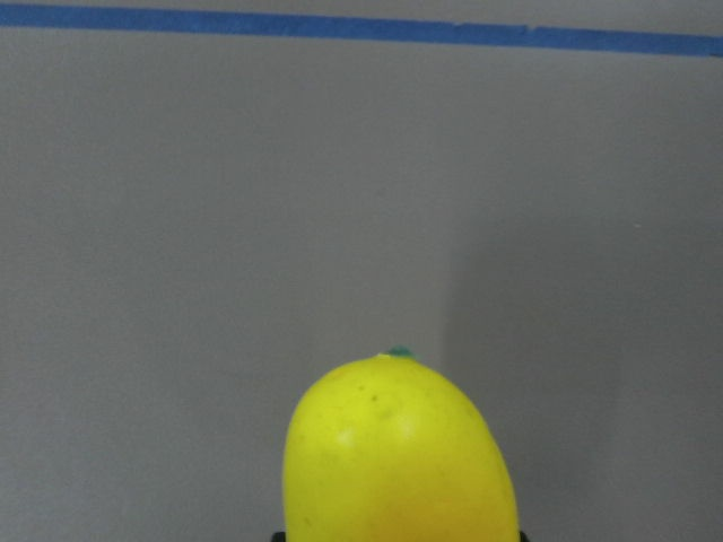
Query: Please give distance of the surface at (451,387) from the surface at (159,217). Answer in a sentence.
Result: The 3D distance between the surface at (451,387) and the surface at (159,217) comes to 14.7cm.
Query: Which is closer: the surface at (451,387), the surface at (604,481)? Answer in a sentence.
Result: Between the surface at (451,387) and the surface at (604,481), the one that comes first in depth is the surface at (451,387).
Query: From the surface at (112,360), how far is the surface at (708,103)? Answer in a sentence.
Result: From the surface at (112,360) to the surface at (708,103) it is 29.7cm.
Query: In this picture, how far from the camera is the surface at (708,103)? Answer in a sentence.
Result: Seen from the camera, the surface at (708,103) lies at a depth of 24.4cm.
Query: The surface at (159,217) is less than 9.9cm from camera, true?
Result: No.
Query: Based on this photo, what's the distance between the surface at (227,182) and the surface at (604,481)? Answer in a sentence.
Result: The surface at (227,182) and the surface at (604,481) are 21.9cm apart.
